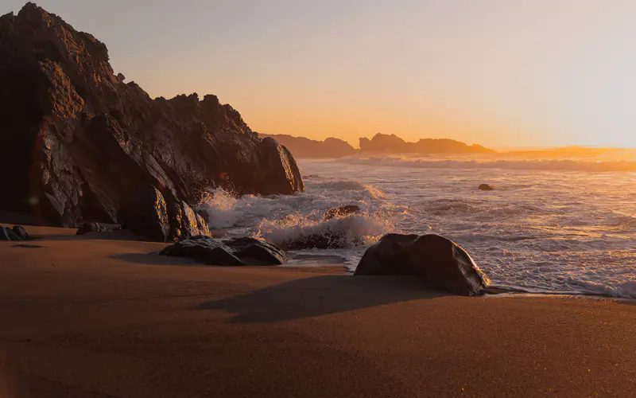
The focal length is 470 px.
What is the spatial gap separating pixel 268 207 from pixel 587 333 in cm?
1322

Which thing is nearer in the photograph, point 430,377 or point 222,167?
point 430,377

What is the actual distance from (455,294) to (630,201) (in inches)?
509

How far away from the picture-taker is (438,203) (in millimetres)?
15727

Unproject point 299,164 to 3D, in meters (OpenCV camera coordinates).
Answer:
(-2.75, -5.09, 69.69)

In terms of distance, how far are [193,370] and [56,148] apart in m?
10.9

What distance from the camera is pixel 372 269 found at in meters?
5.24

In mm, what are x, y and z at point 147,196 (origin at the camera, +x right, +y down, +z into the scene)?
(-3046, -50, 8453)

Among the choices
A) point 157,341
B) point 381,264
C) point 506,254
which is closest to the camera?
point 157,341

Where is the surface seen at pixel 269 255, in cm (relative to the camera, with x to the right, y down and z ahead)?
(-68, 79, 658)

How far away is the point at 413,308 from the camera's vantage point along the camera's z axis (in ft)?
11.4

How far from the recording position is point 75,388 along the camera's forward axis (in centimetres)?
179

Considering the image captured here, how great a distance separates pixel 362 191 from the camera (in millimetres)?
21109

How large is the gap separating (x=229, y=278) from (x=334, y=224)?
505cm

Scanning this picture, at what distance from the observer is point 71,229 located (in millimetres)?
8641

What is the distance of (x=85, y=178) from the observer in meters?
11.6

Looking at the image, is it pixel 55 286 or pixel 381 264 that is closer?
pixel 55 286

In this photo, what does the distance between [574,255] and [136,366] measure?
22.1 ft

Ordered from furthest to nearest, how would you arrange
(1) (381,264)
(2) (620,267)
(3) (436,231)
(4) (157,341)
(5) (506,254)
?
1. (3) (436,231)
2. (5) (506,254)
3. (2) (620,267)
4. (1) (381,264)
5. (4) (157,341)

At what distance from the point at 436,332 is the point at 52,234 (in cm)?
677

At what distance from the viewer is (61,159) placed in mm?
11125

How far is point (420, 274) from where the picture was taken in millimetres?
4785

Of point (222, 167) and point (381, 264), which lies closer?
point (381, 264)
